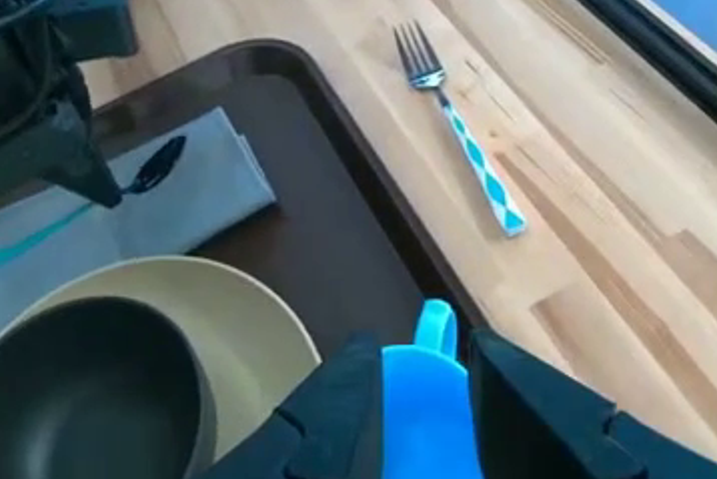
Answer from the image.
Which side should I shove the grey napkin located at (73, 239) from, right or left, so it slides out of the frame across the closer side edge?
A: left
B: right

B

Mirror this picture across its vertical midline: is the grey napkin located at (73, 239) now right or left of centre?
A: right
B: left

A

